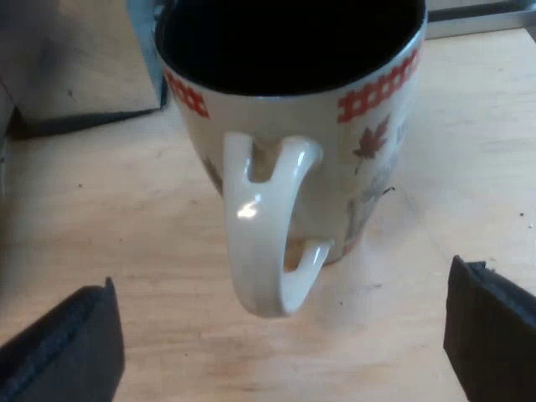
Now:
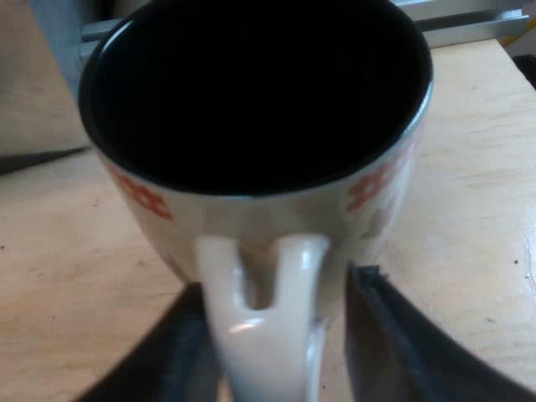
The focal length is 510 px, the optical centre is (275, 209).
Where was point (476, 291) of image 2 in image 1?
[482, 236]
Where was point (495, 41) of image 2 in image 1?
[523, 30]
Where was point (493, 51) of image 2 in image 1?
[520, 38]
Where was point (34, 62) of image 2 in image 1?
[115, 32]
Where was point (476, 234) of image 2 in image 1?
[489, 191]
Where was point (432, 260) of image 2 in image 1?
[446, 210]
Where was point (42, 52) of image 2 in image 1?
[121, 23]
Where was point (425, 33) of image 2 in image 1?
[457, 21]
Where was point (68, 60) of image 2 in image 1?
[141, 33]
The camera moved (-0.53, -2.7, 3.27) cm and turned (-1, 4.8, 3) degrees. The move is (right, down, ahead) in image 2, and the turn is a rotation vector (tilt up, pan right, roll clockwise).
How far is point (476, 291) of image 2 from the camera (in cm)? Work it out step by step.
Same point in image 1: (482, 236)
Lens distortion: small
Corrected for the turn = (482, 236) rotated by (1, -4.8, -3) degrees = (435, 217)
Parallax in y = 217 - 291 = -74 px
Pixels from centre = 217 - 209 = 8 px
Depth = (focal length · move down - pixels from centre · move ahead) / parallax = (510 · (-2.7) - 8 · 3.27) / (-74) = (-1377 - 26.16) / (-74) = -1403.16 / (-74) = 19.0 cm
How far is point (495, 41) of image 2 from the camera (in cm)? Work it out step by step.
Same point in image 1: (523, 30)
Lens distortion: small
Corrected for the turn = (523, 30) rotated by (1, -4.8, -3) degrees = (464, 15)
Parallax in x = 464 - 495 = -31 px
Pixels from centre = 464 - 275 = 189 px
Depth = (focal length · move right - pixels from centre · move ahead) / parallax = (510 · (-0.53) - 189 · 3.27) / (-31) = (-270.3 - 618.03) / (-31) = -888.33 / (-31) = 28.7 cm
